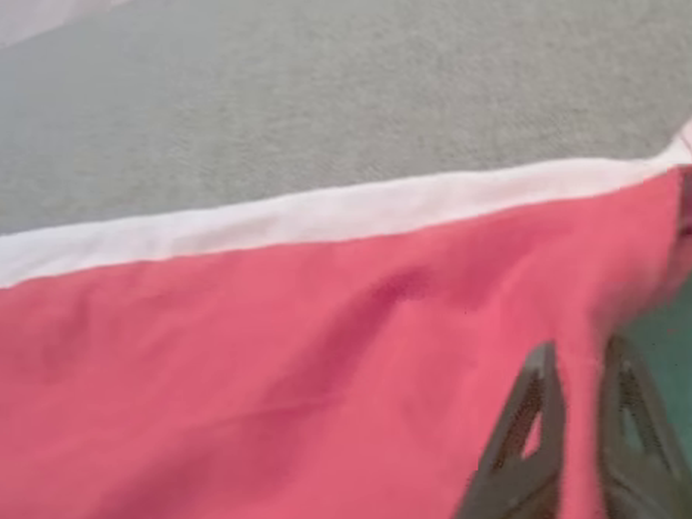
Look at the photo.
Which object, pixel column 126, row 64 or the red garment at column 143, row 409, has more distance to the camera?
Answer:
Pixel column 126, row 64.
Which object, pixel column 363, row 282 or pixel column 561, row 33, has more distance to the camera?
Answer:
Pixel column 561, row 33.
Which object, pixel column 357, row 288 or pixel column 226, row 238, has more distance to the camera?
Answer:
Pixel column 226, row 238.
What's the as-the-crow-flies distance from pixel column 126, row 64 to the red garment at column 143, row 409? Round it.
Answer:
~0.20 m.
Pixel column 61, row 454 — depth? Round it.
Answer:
~0.19 m.
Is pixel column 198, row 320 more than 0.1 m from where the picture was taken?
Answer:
Yes.
